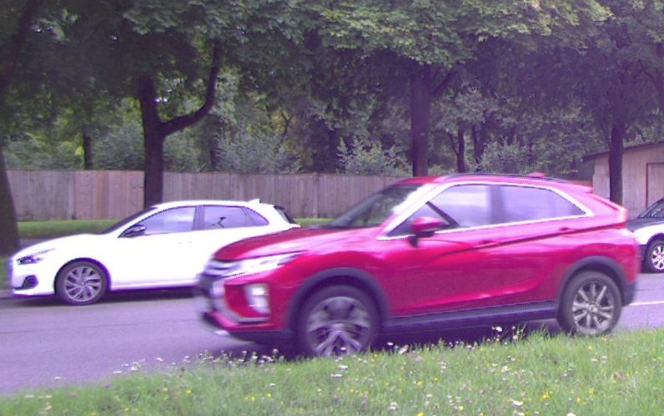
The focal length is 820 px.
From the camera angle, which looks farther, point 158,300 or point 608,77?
point 608,77

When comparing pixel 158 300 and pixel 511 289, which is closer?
pixel 511 289

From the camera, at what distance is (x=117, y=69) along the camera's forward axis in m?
22.2

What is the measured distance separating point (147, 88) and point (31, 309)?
42.4 ft

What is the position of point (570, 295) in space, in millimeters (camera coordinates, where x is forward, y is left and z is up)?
(7784, -2326, -828)

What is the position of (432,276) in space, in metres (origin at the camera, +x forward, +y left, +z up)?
(7.43, -0.91, -0.59)

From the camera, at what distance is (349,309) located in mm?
7352

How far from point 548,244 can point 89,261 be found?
7507mm

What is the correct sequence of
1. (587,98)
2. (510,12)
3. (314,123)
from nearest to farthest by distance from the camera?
(510,12)
(587,98)
(314,123)

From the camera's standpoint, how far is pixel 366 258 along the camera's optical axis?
7.34 meters

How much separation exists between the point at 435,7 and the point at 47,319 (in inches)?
351

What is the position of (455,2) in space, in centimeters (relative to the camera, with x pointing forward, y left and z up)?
(1584, -241, 387)

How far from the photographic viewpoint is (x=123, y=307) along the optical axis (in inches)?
445

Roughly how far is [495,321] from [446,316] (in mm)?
1569

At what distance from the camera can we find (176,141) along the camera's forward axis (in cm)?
3538

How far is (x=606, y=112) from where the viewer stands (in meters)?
27.8

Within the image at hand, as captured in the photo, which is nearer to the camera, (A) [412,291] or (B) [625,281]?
(A) [412,291]

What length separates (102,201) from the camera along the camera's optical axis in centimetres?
3360

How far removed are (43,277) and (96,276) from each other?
665 millimetres

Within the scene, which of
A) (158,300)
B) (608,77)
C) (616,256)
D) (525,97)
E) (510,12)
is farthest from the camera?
(525,97)

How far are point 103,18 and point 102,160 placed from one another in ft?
56.2

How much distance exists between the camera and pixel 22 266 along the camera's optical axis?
42.0ft

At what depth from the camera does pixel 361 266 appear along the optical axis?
725 centimetres
